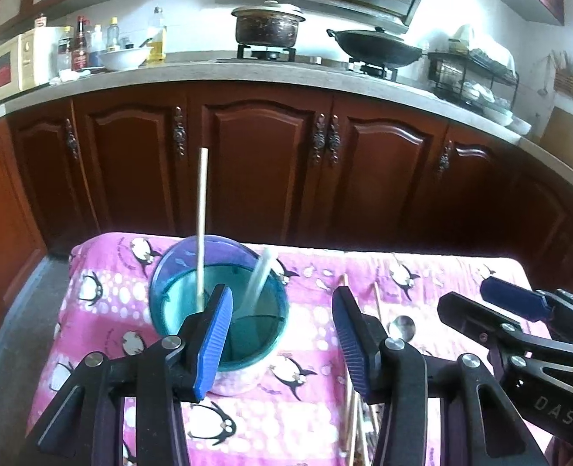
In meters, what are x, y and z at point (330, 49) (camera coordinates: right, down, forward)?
(0.207, -0.829, 1.006)

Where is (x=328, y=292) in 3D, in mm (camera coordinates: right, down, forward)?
(59, 83, 369)

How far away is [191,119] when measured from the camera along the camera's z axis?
66.7 cm

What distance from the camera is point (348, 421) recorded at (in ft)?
0.790

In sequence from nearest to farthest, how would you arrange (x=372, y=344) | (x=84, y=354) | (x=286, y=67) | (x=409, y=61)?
(x=372, y=344)
(x=84, y=354)
(x=286, y=67)
(x=409, y=61)

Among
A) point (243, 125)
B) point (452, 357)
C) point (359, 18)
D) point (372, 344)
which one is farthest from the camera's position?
point (359, 18)

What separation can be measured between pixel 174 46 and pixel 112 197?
755 mm

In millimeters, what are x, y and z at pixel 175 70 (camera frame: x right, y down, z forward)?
(-286, -421, 560)

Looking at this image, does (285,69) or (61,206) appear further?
(61,206)

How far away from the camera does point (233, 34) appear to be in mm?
940

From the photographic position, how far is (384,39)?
67.9cm

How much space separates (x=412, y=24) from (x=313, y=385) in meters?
1.456

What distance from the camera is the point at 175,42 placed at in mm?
924

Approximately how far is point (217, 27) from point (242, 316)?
122.3 centimetres

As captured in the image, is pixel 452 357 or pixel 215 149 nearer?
pixel 452 357

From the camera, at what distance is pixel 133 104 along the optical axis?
0.613 m

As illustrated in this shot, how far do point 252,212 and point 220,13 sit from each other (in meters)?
0.921

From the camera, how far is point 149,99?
0.612 m

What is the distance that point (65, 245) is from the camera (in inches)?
35.40

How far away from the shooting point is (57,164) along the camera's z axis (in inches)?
26.39

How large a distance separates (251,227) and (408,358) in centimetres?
85.0

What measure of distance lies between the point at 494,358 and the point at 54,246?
1.429 metres

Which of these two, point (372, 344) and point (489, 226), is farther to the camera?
point (489, 226)
